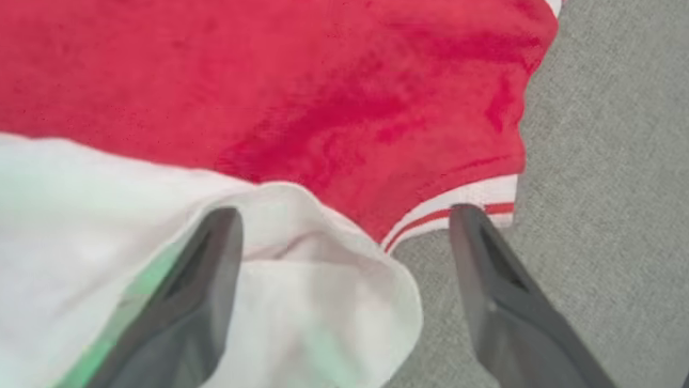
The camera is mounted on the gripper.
**Give me the range from the camera to pixel (99,125).**
11.9cm

**Give me the range from the camera to the cushion located at (656,31).**
20.7cm

**Give me the range from the camera to pixel (500,282).**
8.3cm

**Give me the range from the camera to pixel (619,93).**
19.9cm

**Give me the range from the camera to pixel (363,286).**
12.3cm

**Give me the range from the camera to pixel (380,323).**
12.1cm

